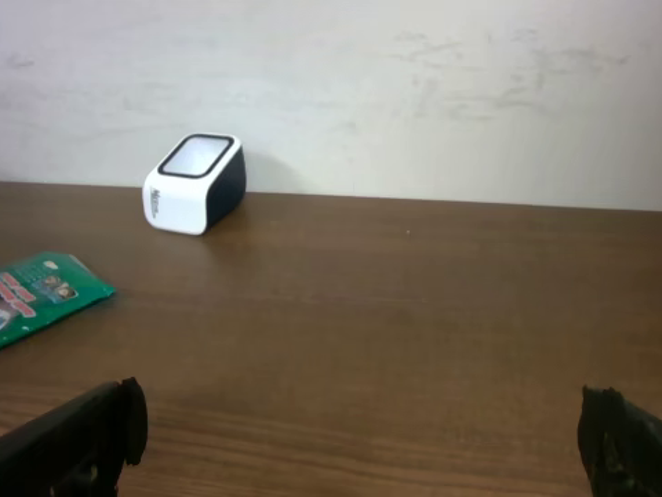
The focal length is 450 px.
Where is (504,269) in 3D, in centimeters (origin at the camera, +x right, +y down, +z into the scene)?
(18.1, 2.2, 45.8)

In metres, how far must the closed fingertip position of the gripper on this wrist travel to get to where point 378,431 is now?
0.215

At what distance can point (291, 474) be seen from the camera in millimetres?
267

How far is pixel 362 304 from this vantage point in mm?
414

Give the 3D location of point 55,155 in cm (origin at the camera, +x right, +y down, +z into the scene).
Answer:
(-41.3, -14.0, 68.8)

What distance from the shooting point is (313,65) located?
0.561 m

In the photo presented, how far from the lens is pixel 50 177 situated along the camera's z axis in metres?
0.709

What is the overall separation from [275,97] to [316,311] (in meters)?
0.320

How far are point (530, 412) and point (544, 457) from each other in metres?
0.035

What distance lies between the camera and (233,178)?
57.9cm

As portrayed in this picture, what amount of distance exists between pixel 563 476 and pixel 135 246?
18.55 inches

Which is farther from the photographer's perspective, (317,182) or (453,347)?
(317,182)

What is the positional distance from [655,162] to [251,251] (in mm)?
516

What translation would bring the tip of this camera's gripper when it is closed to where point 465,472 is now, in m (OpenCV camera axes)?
(0.076, 0.099, 0.168)

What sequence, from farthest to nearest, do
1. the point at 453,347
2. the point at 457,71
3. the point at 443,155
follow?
the point at 443,155
the point at 457,71
the point at 453,347

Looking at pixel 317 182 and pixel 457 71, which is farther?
pixel 317 182

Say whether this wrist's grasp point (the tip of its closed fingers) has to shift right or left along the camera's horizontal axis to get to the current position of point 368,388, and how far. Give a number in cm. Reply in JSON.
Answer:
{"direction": "right", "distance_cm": 2.4}

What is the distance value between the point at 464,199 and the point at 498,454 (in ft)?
1.318

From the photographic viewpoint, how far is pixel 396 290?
43.0 cm

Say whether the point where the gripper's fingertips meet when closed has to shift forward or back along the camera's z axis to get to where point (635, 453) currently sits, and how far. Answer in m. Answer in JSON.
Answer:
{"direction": "back", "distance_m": 0.021}

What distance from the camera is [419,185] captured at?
61.4cm

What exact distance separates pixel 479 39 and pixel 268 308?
0.392 metres

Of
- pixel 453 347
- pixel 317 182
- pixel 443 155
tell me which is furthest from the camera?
pixel 317 182

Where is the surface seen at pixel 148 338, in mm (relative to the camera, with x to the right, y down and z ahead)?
(-152, 76, 381)

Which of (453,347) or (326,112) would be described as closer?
(453,347)

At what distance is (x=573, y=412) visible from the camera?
0.298 m

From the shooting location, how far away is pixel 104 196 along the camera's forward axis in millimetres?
660
